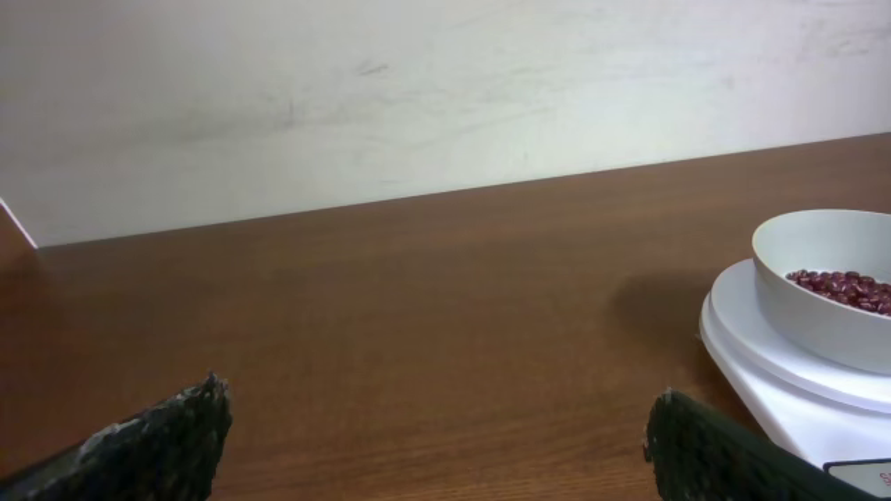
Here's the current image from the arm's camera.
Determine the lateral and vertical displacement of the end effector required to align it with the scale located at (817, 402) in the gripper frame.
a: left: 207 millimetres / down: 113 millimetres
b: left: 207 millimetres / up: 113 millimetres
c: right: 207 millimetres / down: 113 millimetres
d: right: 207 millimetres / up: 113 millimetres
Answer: c
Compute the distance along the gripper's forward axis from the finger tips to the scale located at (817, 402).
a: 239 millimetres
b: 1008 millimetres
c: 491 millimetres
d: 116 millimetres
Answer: d
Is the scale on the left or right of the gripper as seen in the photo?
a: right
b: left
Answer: a
